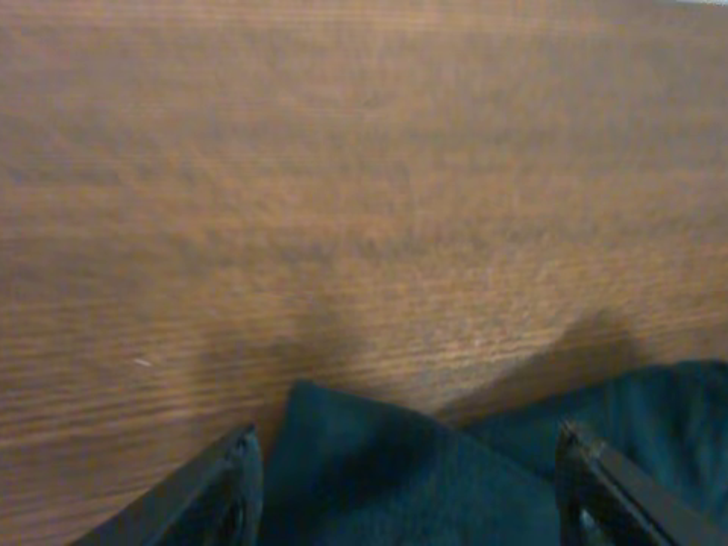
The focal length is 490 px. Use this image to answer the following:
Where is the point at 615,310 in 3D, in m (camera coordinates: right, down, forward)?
(0.083, 0.012, 0.156)

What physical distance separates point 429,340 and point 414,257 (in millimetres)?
26

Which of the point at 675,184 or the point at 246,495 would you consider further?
the point at 675,184

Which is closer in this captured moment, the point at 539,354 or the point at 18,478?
the point at 18,478

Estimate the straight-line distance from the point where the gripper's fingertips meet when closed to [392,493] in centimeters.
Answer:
3.4

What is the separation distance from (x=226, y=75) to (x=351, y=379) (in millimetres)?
102

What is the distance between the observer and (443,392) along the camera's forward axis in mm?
138

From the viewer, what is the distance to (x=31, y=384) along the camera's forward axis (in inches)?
4.83

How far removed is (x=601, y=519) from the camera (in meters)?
0.07

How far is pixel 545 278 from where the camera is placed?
0.508 feet

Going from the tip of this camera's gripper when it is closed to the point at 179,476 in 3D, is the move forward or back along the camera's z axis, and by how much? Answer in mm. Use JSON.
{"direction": "back", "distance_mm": 21}

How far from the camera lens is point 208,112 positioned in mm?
153

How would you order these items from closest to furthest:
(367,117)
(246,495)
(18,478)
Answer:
(246,495)
(18,478)
(367,117)

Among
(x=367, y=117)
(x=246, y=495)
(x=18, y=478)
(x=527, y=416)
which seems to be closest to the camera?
(x=246, y=495)

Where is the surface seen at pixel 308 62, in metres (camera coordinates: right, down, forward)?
(-0.018, -0.069, 0.165)

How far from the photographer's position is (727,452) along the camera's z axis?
134mm

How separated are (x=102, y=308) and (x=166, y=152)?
0.155 feet

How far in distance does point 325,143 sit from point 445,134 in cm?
4.1

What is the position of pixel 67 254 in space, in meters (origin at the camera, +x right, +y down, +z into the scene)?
(-0.076, -0.005, 0.133)

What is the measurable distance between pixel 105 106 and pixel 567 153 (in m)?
0.15

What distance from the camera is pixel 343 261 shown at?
0.14 meters

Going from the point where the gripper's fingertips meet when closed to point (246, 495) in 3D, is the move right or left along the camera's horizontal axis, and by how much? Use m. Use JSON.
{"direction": "left", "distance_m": 0.029}

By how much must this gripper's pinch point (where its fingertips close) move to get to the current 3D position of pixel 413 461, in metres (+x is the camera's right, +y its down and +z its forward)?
(0.004, 0.014, 0.029)

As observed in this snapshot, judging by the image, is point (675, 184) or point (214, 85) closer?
point (214, 85)

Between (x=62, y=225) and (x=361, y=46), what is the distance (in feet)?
0.35

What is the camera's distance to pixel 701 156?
18.4 centimetres

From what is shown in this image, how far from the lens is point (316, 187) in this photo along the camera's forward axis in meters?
0.15
